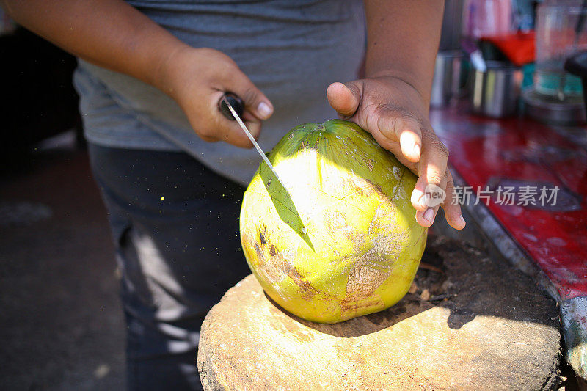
**Question:** Find the true width of the green and yellow coconut near column 332, row 224. Report lengths in mm.
**Answer:** 189

**Question:** How far apart, point to point, are the green and yellow coconut near column 332, row 224 and the knife near column 235, row 114, in mm?
**Answer:** 151

